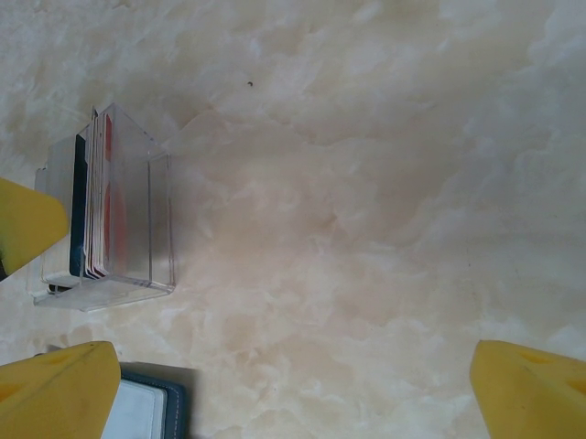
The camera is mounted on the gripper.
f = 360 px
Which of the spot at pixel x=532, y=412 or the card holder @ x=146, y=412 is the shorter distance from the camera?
spot at pixel x=532, y=412
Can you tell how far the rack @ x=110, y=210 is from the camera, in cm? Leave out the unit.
18.9
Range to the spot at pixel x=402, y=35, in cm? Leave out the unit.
20.2
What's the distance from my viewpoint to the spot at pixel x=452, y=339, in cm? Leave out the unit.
16.1
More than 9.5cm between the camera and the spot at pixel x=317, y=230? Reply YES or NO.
YES
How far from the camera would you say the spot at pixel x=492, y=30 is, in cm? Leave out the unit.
18.0
